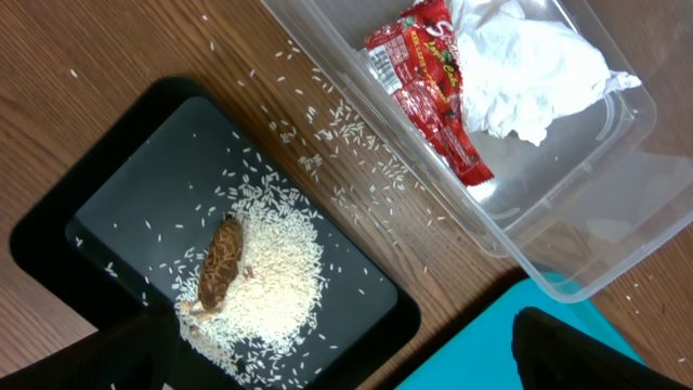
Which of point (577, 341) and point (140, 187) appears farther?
point (140, 187)

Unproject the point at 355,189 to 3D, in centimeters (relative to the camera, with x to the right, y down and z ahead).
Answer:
(0.6, -0.6, 30.0)

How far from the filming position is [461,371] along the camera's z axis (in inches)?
13.21

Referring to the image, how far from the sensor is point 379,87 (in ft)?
0.720

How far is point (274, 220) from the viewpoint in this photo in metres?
0.296

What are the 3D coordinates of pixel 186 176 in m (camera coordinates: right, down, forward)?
(-0.131, -0.017, 0.284)

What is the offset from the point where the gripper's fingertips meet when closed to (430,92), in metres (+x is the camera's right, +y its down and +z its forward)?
(0.059, -0.108, 0.156)

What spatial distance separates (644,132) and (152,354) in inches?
15.62

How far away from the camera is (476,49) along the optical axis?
0.777 feet

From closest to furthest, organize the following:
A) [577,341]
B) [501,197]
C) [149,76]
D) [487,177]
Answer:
1. [577,341]
2. [487,177]
3. [149,76]
4. [501,197]

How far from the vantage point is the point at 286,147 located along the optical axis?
28.9cm

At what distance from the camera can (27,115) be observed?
10.61 inches

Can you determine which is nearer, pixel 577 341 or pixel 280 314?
pixel 577 341

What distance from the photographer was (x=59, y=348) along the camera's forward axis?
30.4cm

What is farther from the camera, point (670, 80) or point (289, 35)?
point (670, 80)

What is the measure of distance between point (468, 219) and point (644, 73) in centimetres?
20.0

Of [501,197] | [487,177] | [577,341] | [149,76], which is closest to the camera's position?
[577,341]

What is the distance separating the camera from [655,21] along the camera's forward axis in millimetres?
298

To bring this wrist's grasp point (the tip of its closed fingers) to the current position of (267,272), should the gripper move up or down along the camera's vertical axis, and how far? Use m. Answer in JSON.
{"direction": "down", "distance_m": 0.031}

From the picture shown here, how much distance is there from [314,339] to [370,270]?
82 millimetres

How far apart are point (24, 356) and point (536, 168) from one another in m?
0.475

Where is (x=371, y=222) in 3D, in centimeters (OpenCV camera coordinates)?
(2.0, 2.2, 30.6)

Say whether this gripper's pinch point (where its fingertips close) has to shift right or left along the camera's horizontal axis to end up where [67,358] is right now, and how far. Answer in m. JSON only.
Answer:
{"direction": "left", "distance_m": 0.049}

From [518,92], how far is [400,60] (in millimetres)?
86

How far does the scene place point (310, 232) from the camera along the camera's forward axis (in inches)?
11.83

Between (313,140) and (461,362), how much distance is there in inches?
9.84

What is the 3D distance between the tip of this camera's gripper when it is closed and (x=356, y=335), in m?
0.244
